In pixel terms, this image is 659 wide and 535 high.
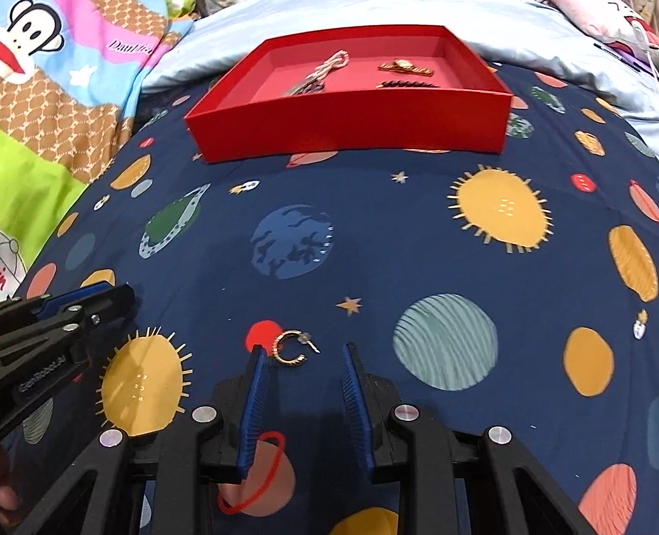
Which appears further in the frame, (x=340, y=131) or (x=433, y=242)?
(x=340, y=131)

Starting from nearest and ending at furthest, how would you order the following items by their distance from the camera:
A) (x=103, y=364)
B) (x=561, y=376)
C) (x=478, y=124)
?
(x=561, y=376), (x=103, y=364), (x=478, y=124)

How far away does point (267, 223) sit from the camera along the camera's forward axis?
191 mm

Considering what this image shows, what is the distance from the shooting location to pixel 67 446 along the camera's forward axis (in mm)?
116

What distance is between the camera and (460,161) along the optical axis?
0.646 feet

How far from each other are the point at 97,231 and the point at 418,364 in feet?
0.910

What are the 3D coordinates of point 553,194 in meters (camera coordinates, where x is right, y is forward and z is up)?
(0.155, 0.171, 0.051)

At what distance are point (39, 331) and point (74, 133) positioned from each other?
43.6 cm

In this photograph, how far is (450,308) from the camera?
141 mm

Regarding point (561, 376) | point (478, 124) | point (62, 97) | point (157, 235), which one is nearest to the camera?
point (561, 376)

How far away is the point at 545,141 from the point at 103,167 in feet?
1.710

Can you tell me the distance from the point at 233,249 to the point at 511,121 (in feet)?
0.845

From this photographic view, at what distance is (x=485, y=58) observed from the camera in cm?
31.2

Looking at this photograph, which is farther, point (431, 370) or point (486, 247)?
point (486, 247)

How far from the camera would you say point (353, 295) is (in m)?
0.154

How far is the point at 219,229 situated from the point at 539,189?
0.716 feet

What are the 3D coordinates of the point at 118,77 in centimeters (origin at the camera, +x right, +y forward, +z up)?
(-37.1, 39.3, 35.3)

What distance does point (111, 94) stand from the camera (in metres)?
0.374

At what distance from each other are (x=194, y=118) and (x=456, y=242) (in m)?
0.201

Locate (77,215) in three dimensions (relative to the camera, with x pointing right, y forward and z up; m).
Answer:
(-0.267, 0.253, 0.059)

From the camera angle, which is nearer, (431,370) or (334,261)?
(431,370)

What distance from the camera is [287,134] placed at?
0.699 feet

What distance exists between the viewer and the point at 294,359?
139mm
